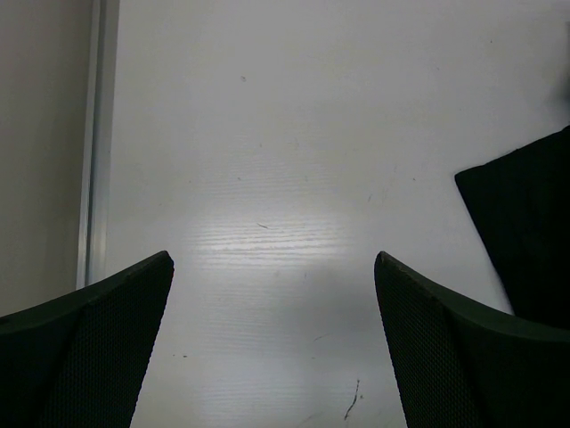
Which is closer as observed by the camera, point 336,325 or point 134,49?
point 336,325

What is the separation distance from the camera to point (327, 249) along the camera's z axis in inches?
14.34

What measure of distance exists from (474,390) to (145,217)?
1.217 feet

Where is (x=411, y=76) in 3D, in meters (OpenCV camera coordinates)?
(0.138, -0.155, 0.382)

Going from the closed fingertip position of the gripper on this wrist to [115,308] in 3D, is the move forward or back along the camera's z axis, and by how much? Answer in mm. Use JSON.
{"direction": "back", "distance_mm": 50}

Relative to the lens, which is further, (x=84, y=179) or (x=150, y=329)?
(x=84, y=179)

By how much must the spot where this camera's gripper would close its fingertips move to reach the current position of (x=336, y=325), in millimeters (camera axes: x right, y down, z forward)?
(58, 92, 204)

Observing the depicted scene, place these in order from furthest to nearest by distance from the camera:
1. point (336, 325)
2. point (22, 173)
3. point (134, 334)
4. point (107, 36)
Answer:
point (107, 36) > point (22, 173) > point (336, 325) > point (134, 334)

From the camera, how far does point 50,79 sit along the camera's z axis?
411 mm

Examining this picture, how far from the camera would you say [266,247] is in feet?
1.211

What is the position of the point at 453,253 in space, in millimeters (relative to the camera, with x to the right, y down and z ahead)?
(171, 37, 353)

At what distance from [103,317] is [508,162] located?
396 millimetres

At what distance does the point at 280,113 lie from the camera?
38.8cm

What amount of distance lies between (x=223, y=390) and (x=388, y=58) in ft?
1.298

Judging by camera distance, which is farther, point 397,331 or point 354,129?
point 354,129

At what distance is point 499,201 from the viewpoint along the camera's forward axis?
1.166 feet

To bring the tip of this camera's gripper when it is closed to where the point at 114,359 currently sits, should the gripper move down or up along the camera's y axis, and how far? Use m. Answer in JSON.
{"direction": "down", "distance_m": 0.024}

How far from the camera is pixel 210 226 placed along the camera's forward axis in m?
0.377

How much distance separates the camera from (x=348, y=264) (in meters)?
0.360

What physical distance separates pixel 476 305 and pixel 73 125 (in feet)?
1.546

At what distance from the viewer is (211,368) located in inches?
14.07

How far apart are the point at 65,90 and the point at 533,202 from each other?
54.3 cm

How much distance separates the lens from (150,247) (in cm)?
38.0

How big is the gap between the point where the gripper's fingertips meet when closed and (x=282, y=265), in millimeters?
219

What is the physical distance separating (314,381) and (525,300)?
0.221m

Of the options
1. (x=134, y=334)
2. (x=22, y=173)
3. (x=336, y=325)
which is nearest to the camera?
(x=134, y=334)

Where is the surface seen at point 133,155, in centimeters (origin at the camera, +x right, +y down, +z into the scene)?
(-17.3, -7.0, 39.6)
